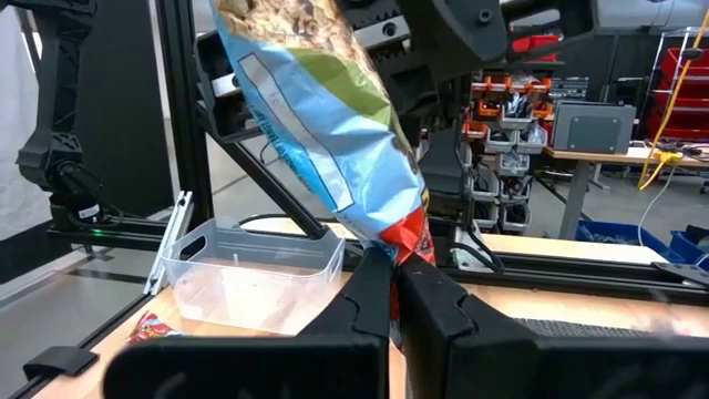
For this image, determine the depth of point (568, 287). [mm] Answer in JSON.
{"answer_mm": 480}

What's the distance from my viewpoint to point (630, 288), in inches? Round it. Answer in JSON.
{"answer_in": 18}

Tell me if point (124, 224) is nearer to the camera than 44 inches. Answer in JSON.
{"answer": true}

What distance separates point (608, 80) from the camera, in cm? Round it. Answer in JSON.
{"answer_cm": 394}

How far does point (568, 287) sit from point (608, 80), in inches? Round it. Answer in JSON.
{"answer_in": 178}

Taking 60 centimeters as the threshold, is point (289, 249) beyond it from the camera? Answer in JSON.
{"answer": false}

